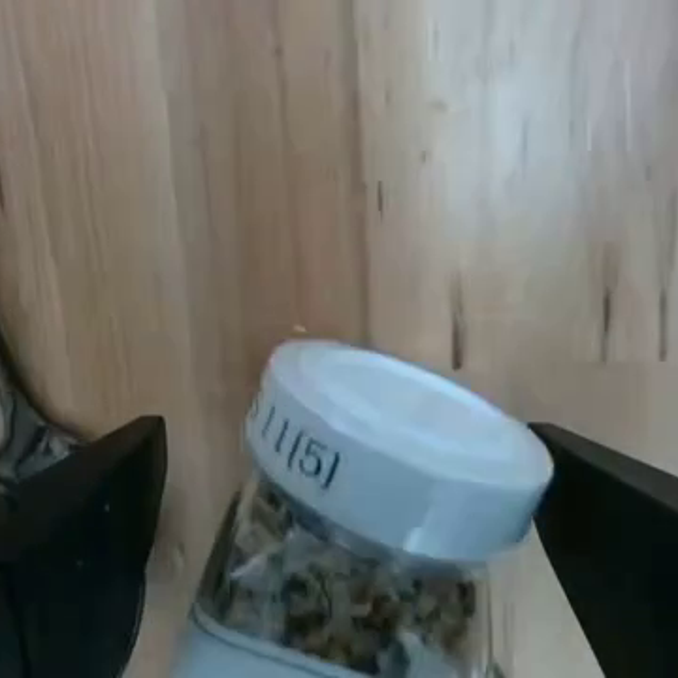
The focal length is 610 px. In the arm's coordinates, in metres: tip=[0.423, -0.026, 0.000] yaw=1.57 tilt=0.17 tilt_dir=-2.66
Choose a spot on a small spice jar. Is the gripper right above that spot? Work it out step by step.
Small spice jar: at (392, 490)
Going straight down, the gripper lands at: (350, 447)
Error right in the picture ≈ 0.005 m
Error up in the picture ≈ 0.006 m (as if seen from straight overhead; perspective puts the point's pixel below the landing spot)
Picture right, in the arm's axes = (cos(yaw), sin(yaw)) = (cos(1.57), sin(1.57)) = (0.001, 1.000)
Picture up, in the arm's axes = (-sin(yaw), cos(yaw)) = (-1.000, 0.001)
Move = error right × picture right + error up × picture up = 0.005 × (0.001, 1.000) + 0.006 × (-1.000, 0.001) = (-0.006, 0.005) m
New position = tip + move = (0.423, -0.026) + (-0.006, 0.005) = (0.417, -0.021) m
Distance to move = √((-0.006)² + 0.005²) = 0.008 m
Lined up (within 0.02 m)? 0.008 < 0.02, so yes
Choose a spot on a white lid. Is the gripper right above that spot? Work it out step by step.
White lid: at (379, 443)
Going straight down, the gripper lands at: (350, 447)
Error right in the picture ≈ 0.003 m
Error up in the picture ≈ 0.012 m
Picture right, in the arm's axes = (cos(yaw), sin(yaw)) = (cos(1.57), sin(1.57)) = (0.001, 1.000)
Picture up, in the arm's axes = (-sin(yaw), cos(yaw)) = (-1.000, 0.001)
Move = error right × picture right + error up × picture up = 0.003 × (0.001, 1.000) + 0.012 × (-1.000, 0.001) = (-0.012, 0.003) m
New position = tip + move = (0.423, -0.026) + (-0.012, 0.003) = (0.411, -0.023) m
Distance to move = √((-0.012)² + 0.003²) = 0.012 m
Lined up (within 0.02 m)? 0.012 < 0.02, so yes
